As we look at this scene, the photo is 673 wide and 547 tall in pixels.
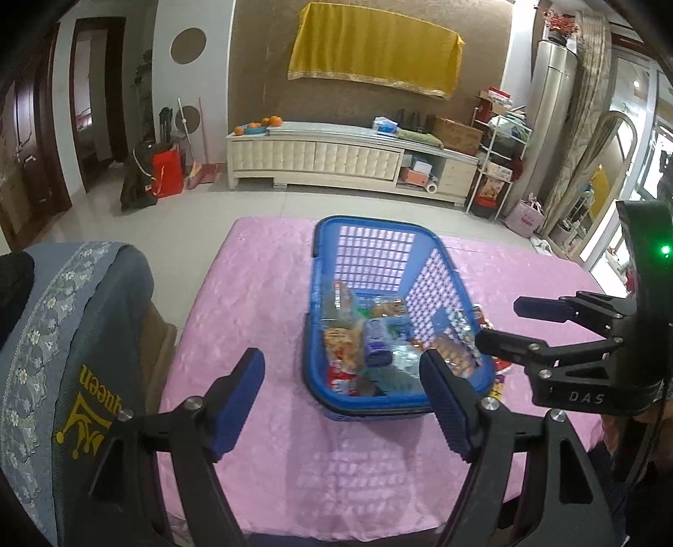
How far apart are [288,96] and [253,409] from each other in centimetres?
174.5

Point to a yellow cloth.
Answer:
(374, 51)

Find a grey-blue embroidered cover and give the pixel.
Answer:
(63,337)

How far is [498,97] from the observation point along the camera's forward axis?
1.176 metres

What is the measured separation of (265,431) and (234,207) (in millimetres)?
1309

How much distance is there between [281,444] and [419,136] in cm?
159.4

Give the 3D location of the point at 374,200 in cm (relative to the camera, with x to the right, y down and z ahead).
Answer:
(20.7, -50.4, 150.8)

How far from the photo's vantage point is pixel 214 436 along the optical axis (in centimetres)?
6.2

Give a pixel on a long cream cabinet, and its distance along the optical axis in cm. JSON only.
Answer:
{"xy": [316, 156], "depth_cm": 135.7}

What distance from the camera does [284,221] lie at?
51.7 centimetres

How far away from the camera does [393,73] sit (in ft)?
3.881

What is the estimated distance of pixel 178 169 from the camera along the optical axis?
1283mm

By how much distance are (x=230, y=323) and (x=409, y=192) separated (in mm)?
1490

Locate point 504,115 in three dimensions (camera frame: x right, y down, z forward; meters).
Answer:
(1.081, -1.100, 1.170)

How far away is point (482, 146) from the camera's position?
1.327 m

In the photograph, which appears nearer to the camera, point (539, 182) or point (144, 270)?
point (144, 270)

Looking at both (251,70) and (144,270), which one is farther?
(251,70)

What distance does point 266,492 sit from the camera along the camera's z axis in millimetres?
185

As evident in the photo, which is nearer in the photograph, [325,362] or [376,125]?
[325,362]

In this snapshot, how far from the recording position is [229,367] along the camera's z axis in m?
0.281
